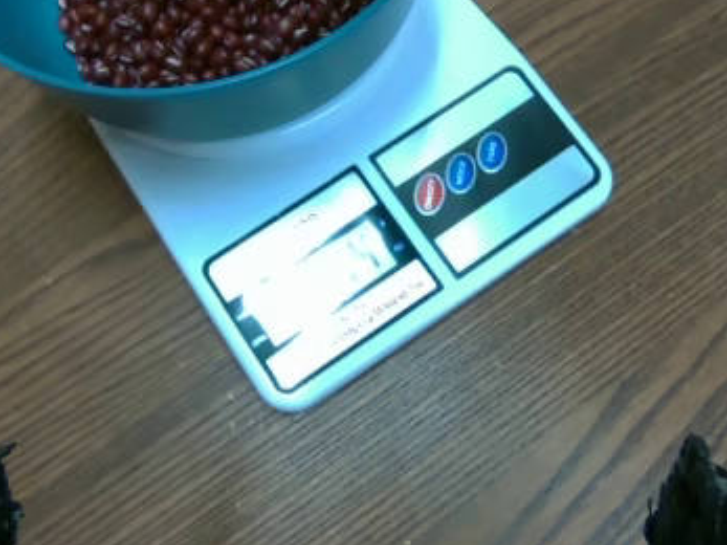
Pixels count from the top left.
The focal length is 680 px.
Q1. Can you tell me which is farther away, pixel <317, 61> or the scale near <365, 269>?
A. the scale near <365, 269>
B. pixel <317, 61>
A1. A. the scale near <365, 269>

Q2. Tell me if pixel <269, 254> is beyond 50 cm from the camera.
A. No
B. Yes
A2. A. No

Q3. how far away is pixel <669, 338> from the camera in this shot
A. 16 cm
B. 25 cm
C. 11 cm
A3. B. 25 cm

Q4. the camera and pixel <350, 510> more than 45 cm apart?
A. No
B. Yes
A4. A. No

